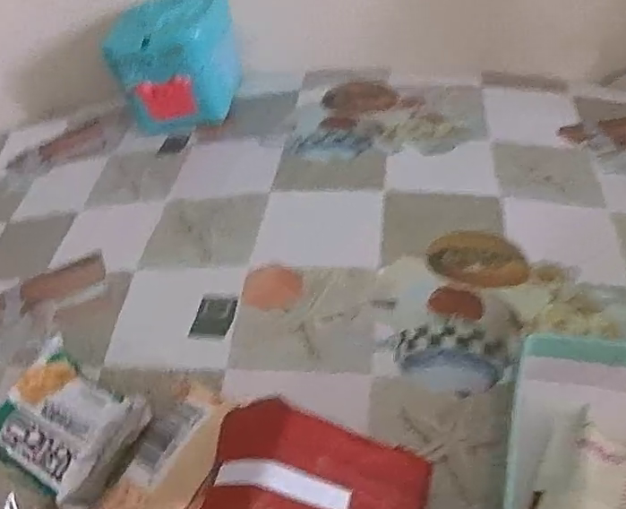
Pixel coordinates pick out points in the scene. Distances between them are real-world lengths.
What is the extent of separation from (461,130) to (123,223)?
22.4 centimetres

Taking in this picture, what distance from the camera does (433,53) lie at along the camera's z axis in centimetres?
41.2

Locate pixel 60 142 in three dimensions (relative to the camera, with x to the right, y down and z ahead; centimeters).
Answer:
(-20.8, -10.7, 42.9)

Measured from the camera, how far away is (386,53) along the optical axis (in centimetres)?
41.7

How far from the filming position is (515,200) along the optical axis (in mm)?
304

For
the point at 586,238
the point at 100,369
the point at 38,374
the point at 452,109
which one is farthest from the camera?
the point at 452,109

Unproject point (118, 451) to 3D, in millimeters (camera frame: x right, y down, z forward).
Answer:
(-83, 79, 212)

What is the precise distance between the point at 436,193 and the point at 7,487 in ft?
0.904

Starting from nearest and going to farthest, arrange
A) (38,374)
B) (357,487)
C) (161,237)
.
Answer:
(357,487), (38,374), (161,237)

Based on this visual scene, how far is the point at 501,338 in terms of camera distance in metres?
0.240

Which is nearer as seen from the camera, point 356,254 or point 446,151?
point 356,254

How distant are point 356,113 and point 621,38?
222 mm

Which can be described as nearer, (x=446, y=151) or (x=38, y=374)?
(x=38, y=374)

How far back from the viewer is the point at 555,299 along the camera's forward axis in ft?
0.828

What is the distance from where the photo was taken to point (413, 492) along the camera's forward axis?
0.572 feet

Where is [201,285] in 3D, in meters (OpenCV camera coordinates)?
(-0.058, 0.015, 0.285)

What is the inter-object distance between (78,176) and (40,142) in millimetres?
91

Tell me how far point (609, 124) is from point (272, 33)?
25.7 centimetres

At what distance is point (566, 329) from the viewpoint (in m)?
0.240

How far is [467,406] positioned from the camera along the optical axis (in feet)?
0.717

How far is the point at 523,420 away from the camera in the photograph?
20.7 centimetres

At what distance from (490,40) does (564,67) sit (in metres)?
0.063

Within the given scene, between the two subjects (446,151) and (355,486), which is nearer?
(355,486)
